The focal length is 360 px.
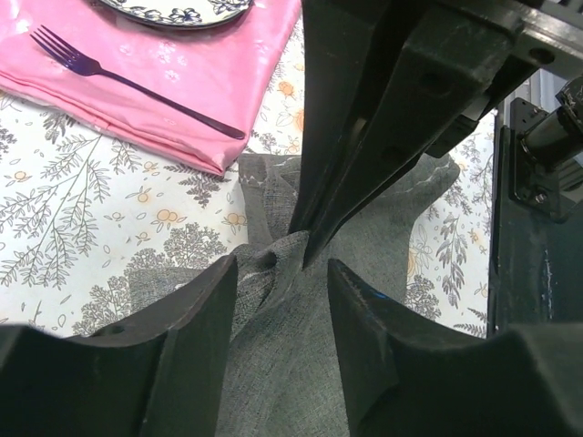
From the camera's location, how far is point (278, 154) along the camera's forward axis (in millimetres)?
370

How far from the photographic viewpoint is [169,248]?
0.296 m

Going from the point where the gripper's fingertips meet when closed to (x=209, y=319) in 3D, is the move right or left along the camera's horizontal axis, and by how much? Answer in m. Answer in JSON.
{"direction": "left", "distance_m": 0.018}

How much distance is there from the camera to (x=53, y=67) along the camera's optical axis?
1.087 ft

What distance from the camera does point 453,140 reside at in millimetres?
150

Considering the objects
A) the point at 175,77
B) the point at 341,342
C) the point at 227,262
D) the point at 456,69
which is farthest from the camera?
the point at 175,77

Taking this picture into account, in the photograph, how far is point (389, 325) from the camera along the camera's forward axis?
7.8cm

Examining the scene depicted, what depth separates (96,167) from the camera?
12.18 inches

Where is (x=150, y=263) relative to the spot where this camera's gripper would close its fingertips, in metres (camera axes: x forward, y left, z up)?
(0.137, 0.106, -0.016)

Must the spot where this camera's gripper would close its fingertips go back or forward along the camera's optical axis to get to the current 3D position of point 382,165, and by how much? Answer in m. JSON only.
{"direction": "back", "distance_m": 0.027}

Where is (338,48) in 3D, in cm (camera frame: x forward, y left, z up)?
(9.8, -1.5, 4.8)

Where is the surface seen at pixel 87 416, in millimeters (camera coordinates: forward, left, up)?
(43, 24, -24)

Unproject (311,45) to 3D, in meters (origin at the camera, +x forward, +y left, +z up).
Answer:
(0.103, -0.008, 0.051)

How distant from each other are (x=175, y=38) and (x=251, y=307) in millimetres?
350

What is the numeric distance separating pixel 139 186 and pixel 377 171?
24.7 cm

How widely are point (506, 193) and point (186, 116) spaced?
38.8cm

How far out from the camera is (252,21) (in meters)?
0.427

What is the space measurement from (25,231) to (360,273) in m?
0.280

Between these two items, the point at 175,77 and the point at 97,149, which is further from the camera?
the point at 175,77

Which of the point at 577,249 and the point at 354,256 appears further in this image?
the point at 577,249

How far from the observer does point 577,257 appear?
427 mm

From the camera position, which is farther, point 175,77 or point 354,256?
point 175,77

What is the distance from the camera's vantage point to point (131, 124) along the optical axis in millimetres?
316

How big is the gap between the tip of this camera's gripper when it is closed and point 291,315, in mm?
147

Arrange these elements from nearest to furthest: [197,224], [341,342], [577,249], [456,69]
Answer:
[456,69] < [341,342] < [197,224] < [577,249]

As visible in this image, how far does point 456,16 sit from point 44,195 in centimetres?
31.3

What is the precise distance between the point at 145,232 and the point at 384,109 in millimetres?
244
